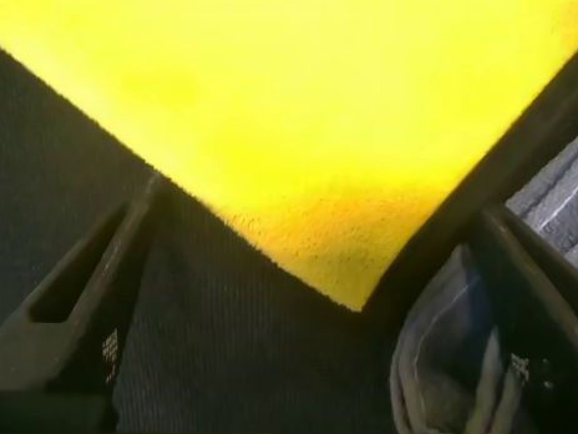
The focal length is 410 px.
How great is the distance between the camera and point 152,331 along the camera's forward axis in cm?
13.7

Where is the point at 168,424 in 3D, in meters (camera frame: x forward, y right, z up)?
(0.144, -0.044, -0.076)

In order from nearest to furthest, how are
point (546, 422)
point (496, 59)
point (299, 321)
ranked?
point (546, 422)
point (496, 59)
point (299, 321)

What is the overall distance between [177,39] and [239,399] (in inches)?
4.67

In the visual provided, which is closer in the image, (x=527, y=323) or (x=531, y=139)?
(x=527, y=323)

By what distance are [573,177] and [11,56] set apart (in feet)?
0.547

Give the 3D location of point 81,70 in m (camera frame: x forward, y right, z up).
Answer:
(0.117, -0.061, 0.043)

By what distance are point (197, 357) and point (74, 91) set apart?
0.094 meters

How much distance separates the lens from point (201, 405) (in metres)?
0.142

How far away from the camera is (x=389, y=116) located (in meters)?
0.117

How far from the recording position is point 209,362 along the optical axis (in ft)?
0.454

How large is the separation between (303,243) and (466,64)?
0.224ft

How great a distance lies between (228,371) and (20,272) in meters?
0.078

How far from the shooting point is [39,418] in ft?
0.194

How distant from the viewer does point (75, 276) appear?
3.47 inches

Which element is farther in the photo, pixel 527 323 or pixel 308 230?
pixel 308 230

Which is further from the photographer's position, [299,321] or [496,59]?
[299,321]

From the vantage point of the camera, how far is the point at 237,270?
0.432 ft

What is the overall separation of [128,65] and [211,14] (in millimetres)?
28

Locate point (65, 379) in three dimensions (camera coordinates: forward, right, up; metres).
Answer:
(0.068, -0.039, -0.028)

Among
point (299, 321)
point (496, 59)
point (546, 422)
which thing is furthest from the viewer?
point (299, 321)

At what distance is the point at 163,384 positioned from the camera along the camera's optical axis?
14.1cm

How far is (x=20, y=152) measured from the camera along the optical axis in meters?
0.125
